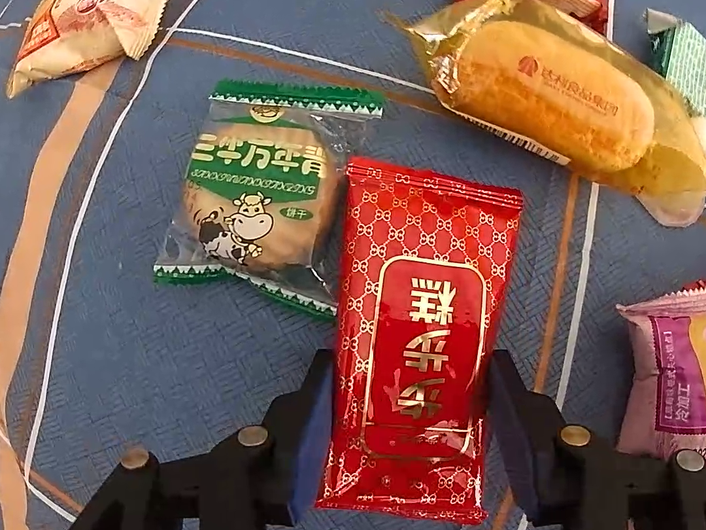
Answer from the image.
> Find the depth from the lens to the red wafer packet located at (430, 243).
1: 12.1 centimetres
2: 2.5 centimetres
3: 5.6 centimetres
1
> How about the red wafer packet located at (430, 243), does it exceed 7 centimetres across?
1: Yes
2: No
2
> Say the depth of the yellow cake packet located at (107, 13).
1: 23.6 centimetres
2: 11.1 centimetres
2
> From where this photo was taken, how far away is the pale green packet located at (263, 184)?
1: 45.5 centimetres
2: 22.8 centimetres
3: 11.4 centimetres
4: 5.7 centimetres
3
